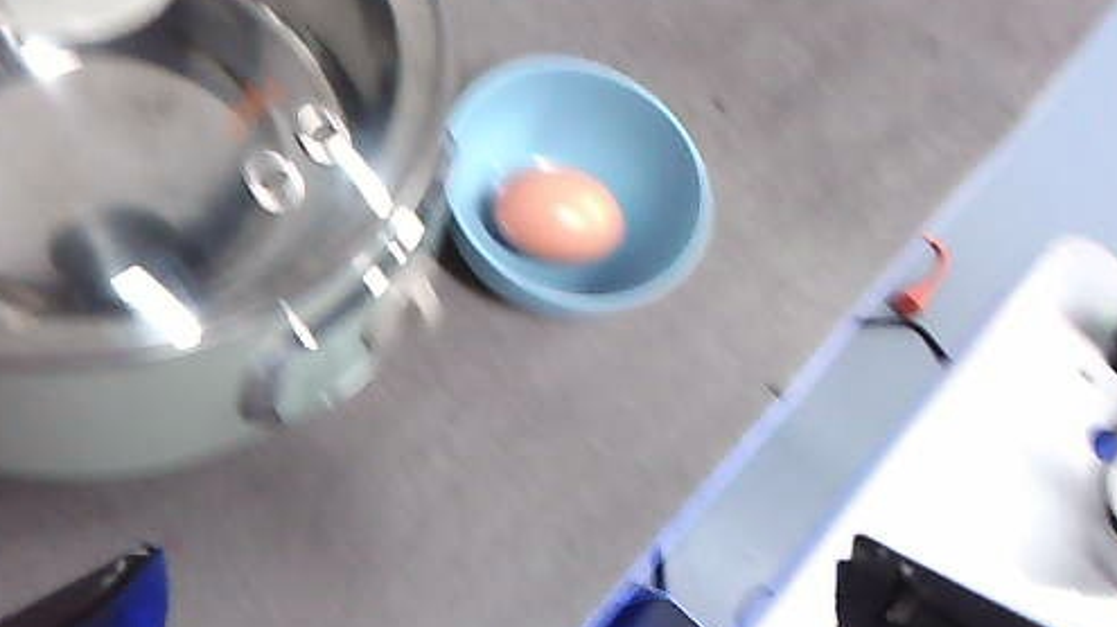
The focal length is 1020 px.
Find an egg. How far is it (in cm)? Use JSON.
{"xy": [558, 213], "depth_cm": 45.2}
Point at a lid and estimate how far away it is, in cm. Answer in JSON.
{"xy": [107, 89], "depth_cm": 40.9}
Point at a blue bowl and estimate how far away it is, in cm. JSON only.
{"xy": [538, 111], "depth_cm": 46.0}
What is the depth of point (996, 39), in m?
0.599
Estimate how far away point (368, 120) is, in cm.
35.4
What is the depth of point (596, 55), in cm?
52.6
